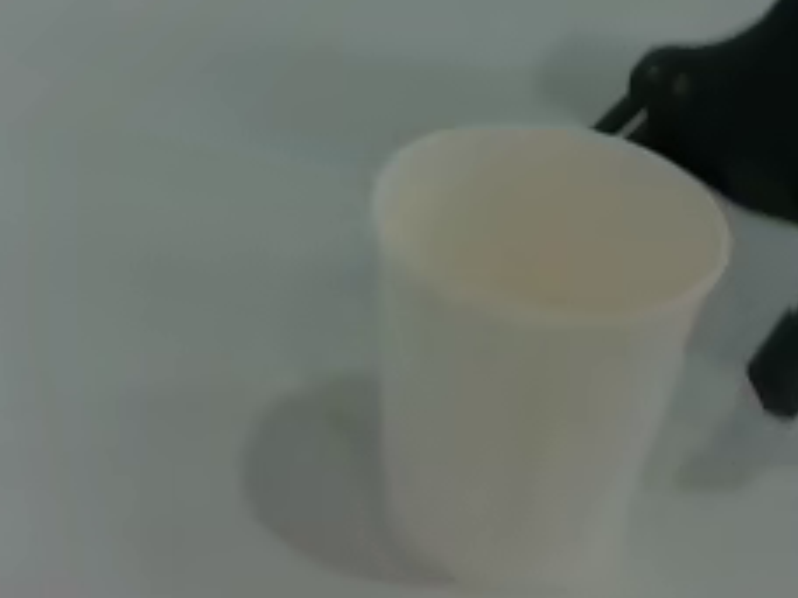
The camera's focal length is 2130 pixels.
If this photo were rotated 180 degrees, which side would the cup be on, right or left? Left.
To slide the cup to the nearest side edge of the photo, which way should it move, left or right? Right.
